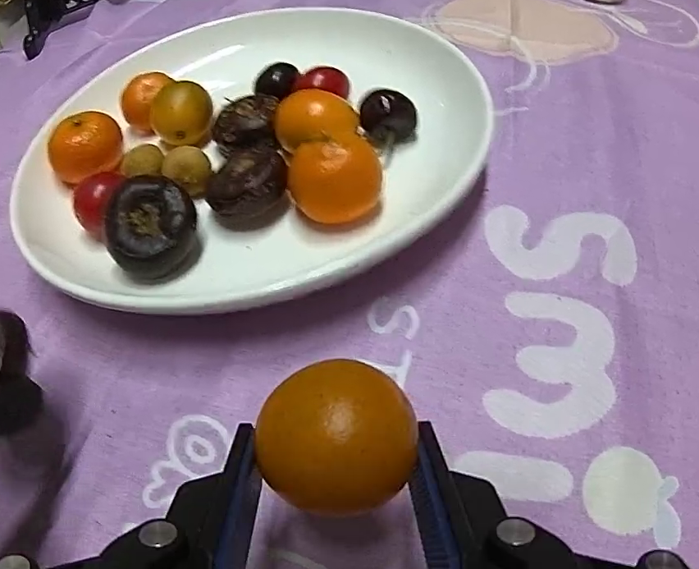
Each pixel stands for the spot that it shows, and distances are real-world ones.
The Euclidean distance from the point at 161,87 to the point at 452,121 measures 17cm.
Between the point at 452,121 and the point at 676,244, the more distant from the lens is the point at 452,121.
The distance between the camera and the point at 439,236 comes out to 22cm.
